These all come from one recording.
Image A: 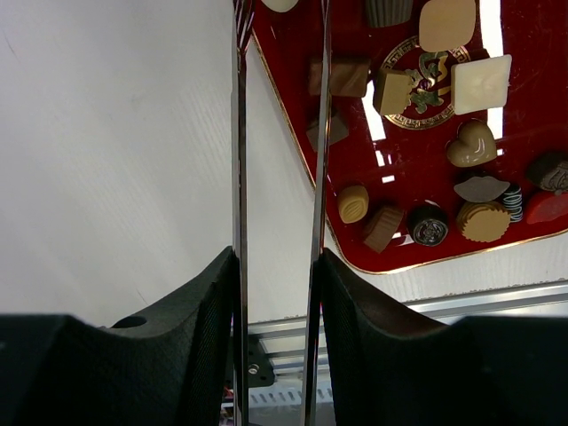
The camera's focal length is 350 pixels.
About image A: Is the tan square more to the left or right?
Right
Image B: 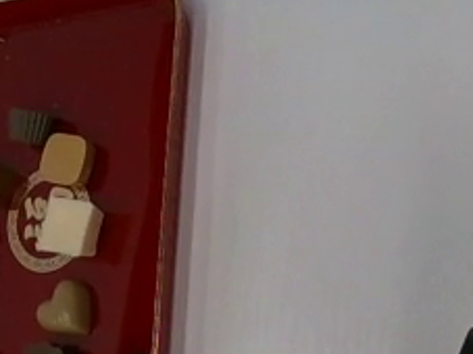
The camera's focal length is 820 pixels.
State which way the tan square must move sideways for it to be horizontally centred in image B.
Right
